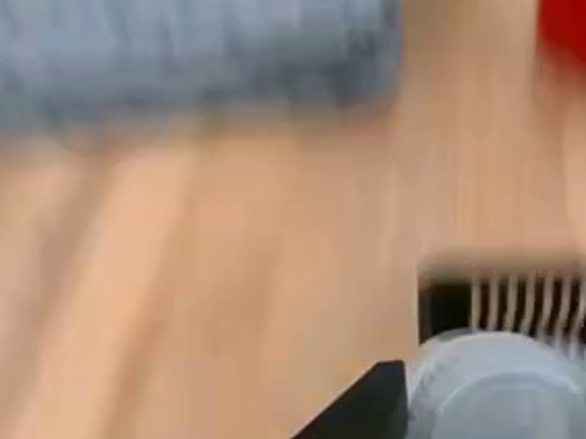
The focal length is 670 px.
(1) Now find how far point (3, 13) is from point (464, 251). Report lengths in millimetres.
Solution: 290
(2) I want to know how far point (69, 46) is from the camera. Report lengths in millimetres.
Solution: 413
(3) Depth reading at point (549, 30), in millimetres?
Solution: 378
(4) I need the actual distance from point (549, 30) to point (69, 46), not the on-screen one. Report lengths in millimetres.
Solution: 268
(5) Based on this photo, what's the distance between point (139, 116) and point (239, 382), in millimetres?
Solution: 173
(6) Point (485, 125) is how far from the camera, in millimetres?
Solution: 367
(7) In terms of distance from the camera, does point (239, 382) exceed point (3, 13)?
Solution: No.
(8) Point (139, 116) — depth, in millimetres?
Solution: 397
